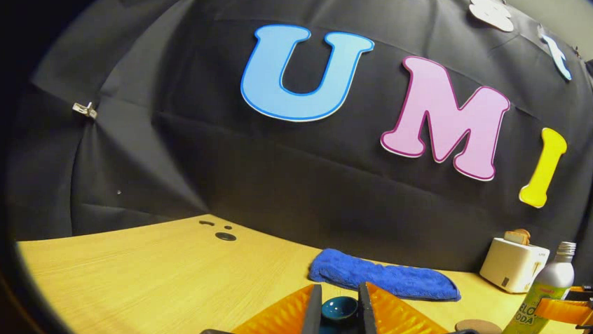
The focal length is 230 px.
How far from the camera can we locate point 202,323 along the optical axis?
0.609ft

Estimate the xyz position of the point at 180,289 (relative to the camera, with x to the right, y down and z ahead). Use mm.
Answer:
(-178, 187, 245)

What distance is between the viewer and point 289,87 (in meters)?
0.555

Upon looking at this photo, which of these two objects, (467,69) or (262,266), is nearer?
(262,266)

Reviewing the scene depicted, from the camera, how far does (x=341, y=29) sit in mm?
527

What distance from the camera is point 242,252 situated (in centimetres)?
46.9

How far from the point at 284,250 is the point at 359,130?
1.281 feet

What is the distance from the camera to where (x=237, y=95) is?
58.1cm

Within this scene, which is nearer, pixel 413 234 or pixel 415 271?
pixel 415 271

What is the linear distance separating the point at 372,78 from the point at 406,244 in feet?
1.693

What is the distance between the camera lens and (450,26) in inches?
17.93

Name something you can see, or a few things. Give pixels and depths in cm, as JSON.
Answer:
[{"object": "teacup lid", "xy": [340, 325], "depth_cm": 9.0}]

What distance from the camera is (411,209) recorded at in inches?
20.15

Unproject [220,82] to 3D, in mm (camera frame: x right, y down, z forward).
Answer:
(-231, -277, 589)

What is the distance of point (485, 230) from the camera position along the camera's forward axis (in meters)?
0.456

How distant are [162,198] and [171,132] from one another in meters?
0.233

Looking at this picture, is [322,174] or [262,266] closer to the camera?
[262,266]

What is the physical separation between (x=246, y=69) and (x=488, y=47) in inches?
30.67
